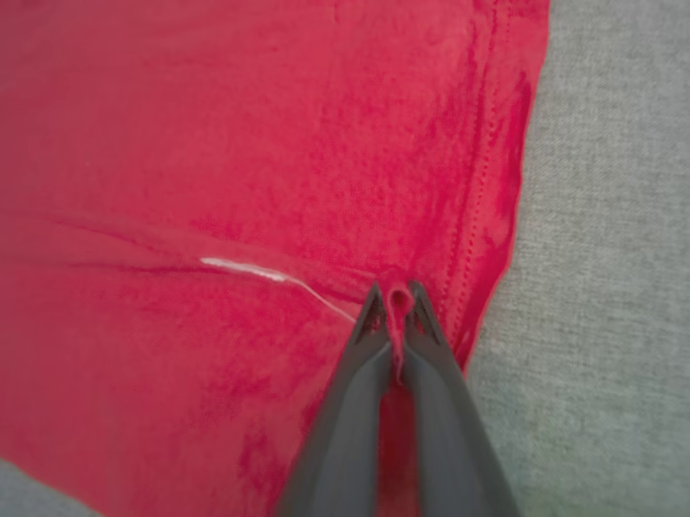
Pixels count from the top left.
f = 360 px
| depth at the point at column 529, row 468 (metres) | 0.081 |
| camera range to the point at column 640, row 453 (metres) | 0.075 |
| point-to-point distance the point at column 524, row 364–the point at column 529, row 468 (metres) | 0.025 |
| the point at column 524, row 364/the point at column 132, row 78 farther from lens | point at column 132, row 78 |
